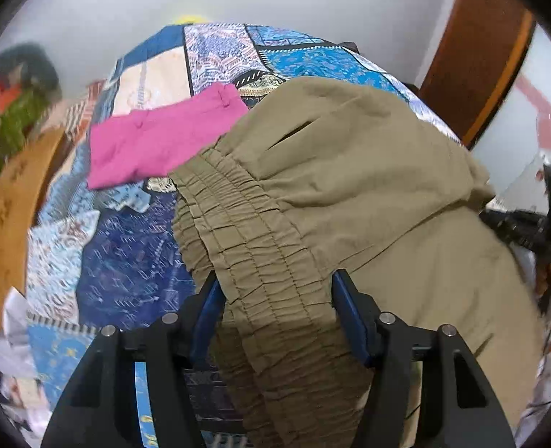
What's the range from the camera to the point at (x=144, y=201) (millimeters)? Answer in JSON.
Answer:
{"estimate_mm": 237}
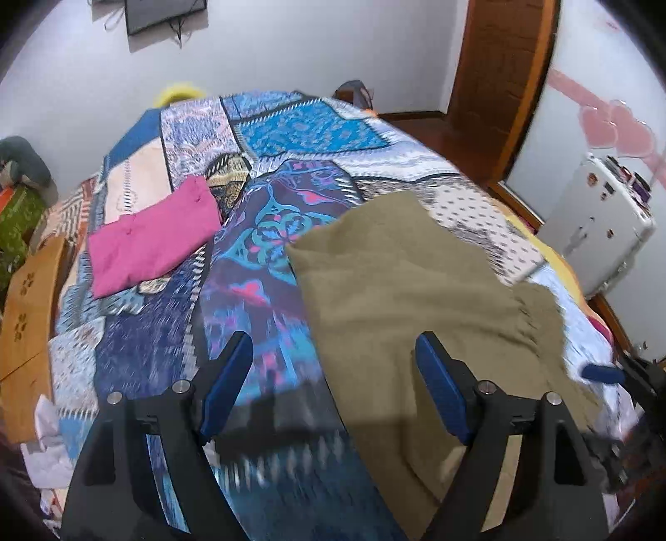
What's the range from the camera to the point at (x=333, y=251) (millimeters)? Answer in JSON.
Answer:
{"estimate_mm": 209}
